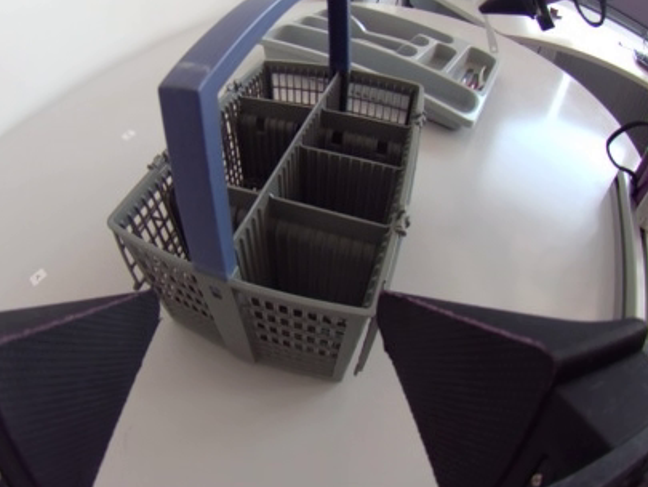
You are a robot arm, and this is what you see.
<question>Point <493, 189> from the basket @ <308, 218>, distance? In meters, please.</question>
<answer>The actual distance between point <493, 189> and the basket @ <308, 218> is close to 0.269 m.</answer>
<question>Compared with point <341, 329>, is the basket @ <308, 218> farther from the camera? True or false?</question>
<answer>true</answer>
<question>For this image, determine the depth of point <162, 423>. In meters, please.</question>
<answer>Looking through the camera, point <162, 423> is about 0.216 m away.</answer>
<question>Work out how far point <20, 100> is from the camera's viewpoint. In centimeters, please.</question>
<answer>Point <20, 100> sits 44.0 cm from the camera.</answer>
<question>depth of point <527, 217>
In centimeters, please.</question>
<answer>The camera is separated from point <527, 217> by 35.5 cm.</answer>
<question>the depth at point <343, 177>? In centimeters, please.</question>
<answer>Point <343, 177> sits 24.5 cm from the camera.</answer>
